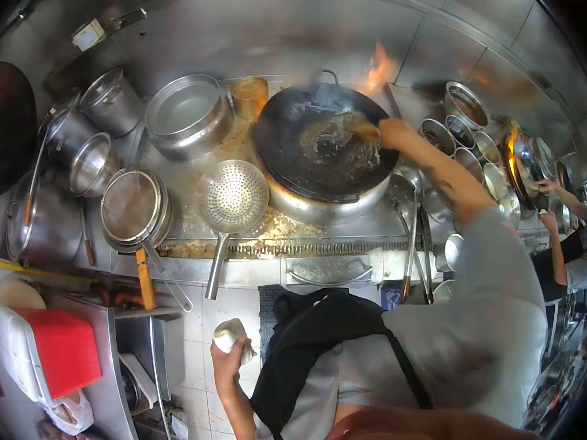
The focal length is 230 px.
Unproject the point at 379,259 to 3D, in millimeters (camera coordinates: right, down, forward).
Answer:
(270, 121, 659)

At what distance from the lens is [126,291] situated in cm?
111.4

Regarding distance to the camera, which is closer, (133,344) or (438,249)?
(438,249)

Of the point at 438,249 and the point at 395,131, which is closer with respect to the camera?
the point at 395,131

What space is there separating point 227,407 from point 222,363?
106mm

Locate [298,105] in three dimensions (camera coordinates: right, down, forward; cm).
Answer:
(2.1, -40.1, 71.9)

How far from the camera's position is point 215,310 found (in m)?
1.34

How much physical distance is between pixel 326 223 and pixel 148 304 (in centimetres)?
62.6

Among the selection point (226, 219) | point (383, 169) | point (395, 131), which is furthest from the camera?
point (226, 219)

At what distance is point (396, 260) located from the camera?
2.198 feet

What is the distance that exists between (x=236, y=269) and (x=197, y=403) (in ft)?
4.20

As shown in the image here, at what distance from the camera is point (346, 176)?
2.203ft

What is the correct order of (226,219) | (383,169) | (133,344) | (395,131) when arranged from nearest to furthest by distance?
(395,131)
(383,169)
(226,219)
(133,344)

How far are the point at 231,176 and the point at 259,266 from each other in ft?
1.00

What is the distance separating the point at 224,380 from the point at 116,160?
0.94 metres

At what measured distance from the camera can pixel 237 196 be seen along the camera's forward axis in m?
0.72

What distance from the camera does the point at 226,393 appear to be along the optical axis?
347mm

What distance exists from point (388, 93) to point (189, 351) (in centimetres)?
195.6

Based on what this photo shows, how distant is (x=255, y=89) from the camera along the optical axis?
2.583ft

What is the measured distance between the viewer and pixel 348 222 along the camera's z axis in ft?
2.61

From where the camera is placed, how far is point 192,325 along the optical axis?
50.11 inches

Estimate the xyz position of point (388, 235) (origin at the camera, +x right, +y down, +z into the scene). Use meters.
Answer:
(0.353, 0.057, 0.782)
